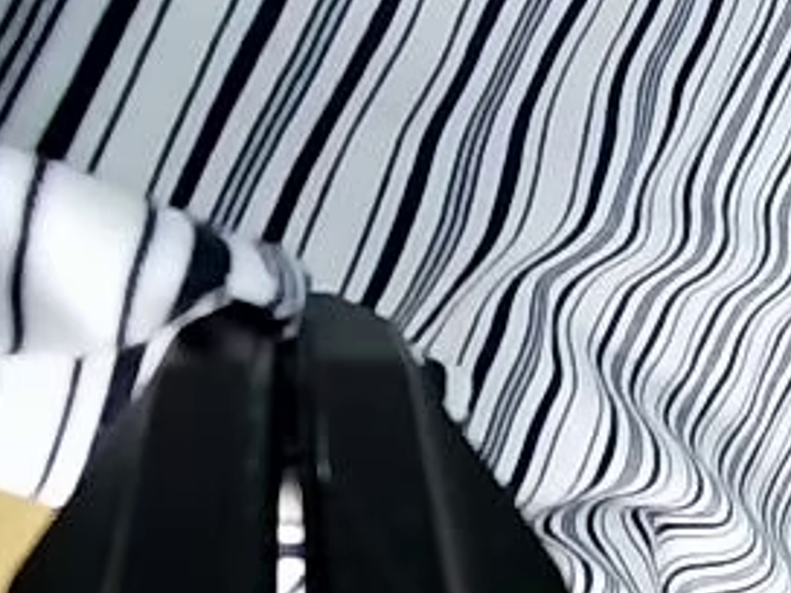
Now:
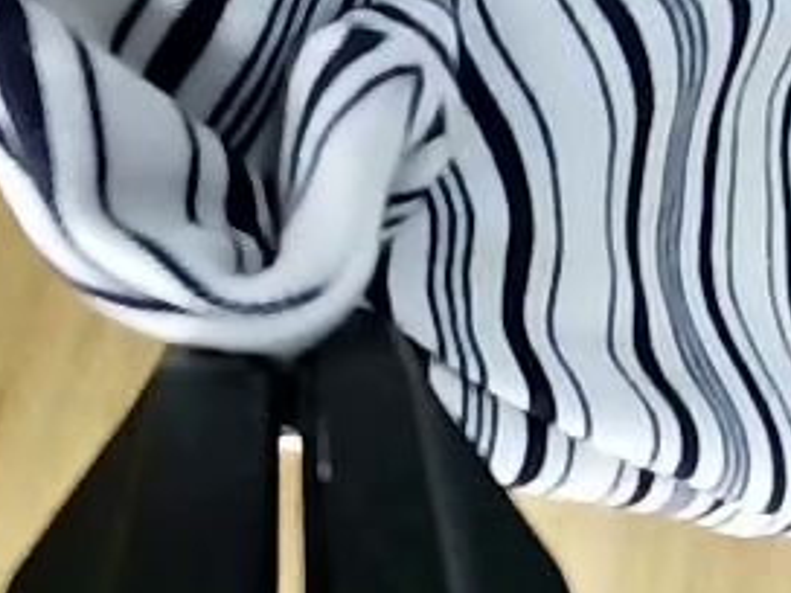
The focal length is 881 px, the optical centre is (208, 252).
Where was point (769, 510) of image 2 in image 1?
hidden
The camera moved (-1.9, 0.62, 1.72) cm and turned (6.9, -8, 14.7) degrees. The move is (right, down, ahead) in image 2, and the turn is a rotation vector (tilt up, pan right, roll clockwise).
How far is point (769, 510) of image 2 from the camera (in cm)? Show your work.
Match in image 1: hidden, so can't triangulate
Estimated depth ≈ 15.9 cm
